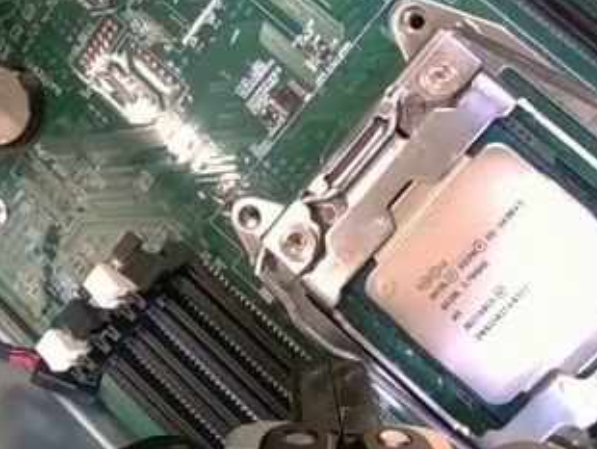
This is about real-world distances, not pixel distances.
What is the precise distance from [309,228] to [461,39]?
0.163 ft

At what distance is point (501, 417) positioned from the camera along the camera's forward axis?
15.7 centimetres

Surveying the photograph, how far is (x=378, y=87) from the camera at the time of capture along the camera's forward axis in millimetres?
160

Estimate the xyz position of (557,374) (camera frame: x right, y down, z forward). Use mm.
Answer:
(51, 29, 152)

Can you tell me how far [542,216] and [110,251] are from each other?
0.327 ft

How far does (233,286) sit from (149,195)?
0.03 metres

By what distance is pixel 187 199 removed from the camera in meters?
0.18

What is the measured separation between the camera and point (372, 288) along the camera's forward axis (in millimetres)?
160

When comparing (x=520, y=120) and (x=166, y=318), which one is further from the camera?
(x=166, y=318)

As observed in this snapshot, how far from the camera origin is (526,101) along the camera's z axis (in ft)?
0.49

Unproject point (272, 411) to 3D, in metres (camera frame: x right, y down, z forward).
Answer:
(-0.006, 0.043, 0.176)

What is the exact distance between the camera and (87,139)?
181mm

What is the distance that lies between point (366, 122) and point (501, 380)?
0.193ft

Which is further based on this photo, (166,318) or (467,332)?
(166,318)

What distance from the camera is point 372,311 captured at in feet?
0.54

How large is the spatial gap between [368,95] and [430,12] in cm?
2.1

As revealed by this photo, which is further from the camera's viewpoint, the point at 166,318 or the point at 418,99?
the point at 166,318

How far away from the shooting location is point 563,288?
0.15 m

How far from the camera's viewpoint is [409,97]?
157 mm

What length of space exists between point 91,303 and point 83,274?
0.064 feet

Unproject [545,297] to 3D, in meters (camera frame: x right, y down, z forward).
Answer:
(0.048, 0.014, 0.150)
